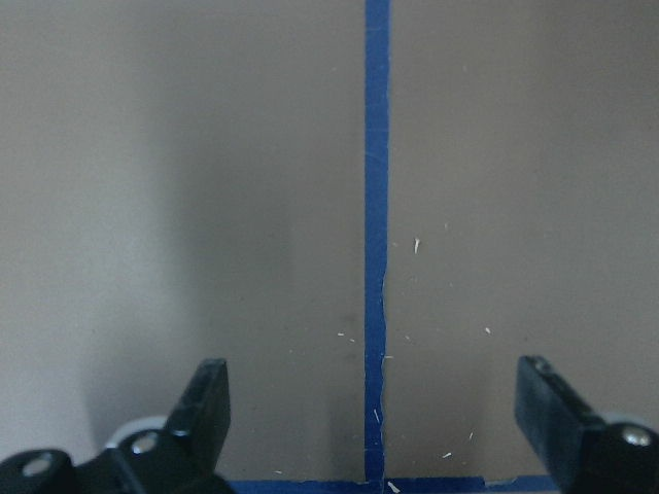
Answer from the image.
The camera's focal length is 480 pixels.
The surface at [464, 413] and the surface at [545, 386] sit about 0.119 meters from each other.
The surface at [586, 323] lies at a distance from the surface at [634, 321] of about 0.022 meters.
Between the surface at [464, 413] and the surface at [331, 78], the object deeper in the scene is the surface at [464, 413].
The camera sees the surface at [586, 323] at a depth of 0.220 meters.
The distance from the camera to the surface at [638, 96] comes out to 0.196 meters.
